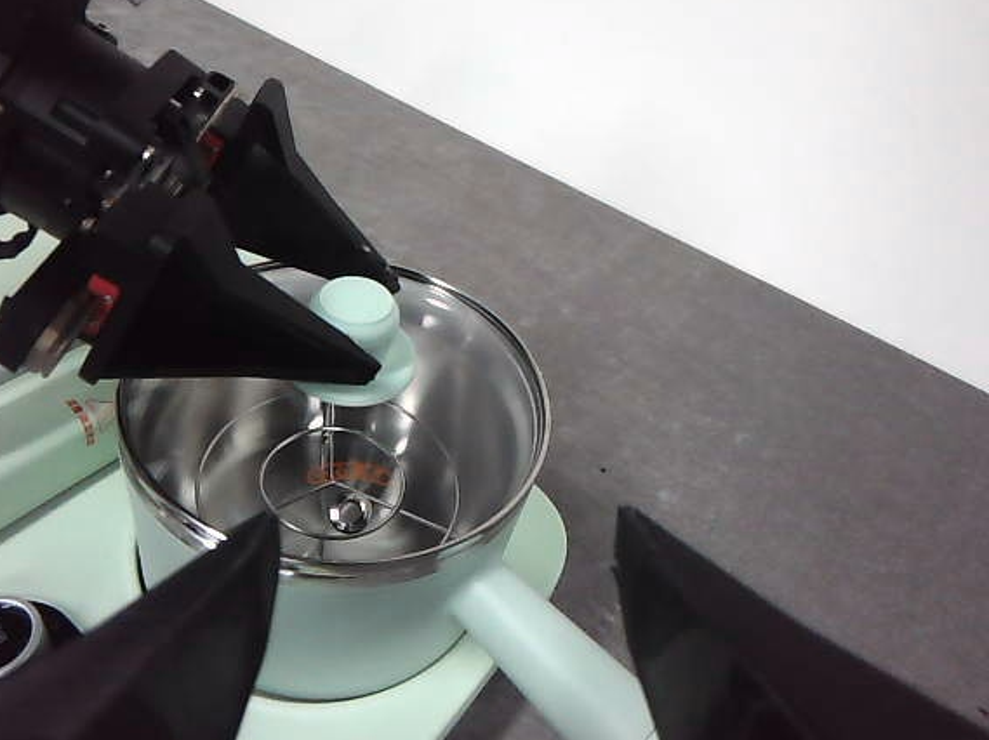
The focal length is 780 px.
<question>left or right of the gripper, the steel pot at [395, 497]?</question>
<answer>Left</answer>
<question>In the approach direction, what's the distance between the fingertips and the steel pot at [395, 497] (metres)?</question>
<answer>Around 0.169 m</answer>
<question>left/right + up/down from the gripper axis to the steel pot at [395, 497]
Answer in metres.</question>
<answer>0.021 m left / 0.099 m down</answer>
